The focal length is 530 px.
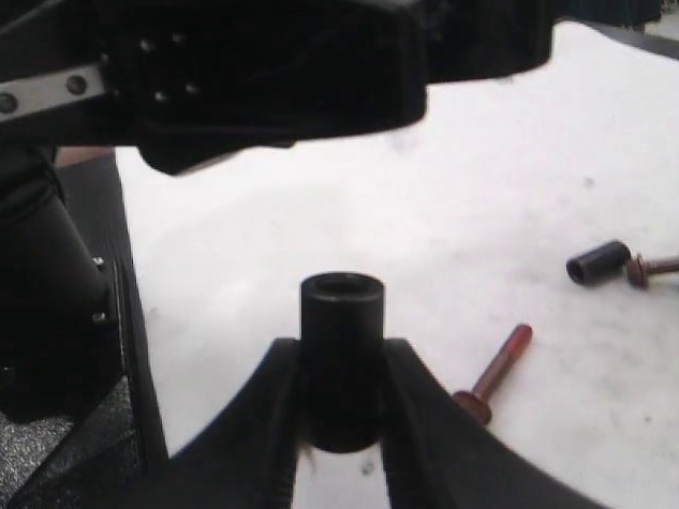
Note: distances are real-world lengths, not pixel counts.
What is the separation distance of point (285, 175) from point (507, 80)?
29.0 cm

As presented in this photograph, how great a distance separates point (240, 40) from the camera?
11.4 cm

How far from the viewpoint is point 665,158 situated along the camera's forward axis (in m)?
0.42

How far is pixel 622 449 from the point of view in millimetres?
236

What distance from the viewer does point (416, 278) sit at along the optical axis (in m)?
0.35

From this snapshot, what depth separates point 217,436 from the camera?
0.08 metres

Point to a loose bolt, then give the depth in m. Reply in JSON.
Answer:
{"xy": [492, 373], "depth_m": 0.269}

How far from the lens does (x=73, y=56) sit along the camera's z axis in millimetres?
130

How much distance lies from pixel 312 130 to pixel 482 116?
1.521 ft

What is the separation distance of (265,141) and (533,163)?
0.37 meters

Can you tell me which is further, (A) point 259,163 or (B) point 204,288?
(A) point 259,163

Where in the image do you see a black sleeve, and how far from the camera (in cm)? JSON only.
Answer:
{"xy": [341, 308], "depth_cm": 10.3}

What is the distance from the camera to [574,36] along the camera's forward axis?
2.233ft

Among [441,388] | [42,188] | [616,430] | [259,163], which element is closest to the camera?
[441,388]

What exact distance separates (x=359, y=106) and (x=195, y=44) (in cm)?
4.8

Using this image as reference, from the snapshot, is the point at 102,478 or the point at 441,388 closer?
the point at 441,388

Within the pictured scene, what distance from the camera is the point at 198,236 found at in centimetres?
43.8

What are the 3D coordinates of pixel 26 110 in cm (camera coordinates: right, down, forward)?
(-7.4, -3.4, 12.3)

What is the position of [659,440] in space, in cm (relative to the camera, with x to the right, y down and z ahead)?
(14.0, 8.2, 23.7)
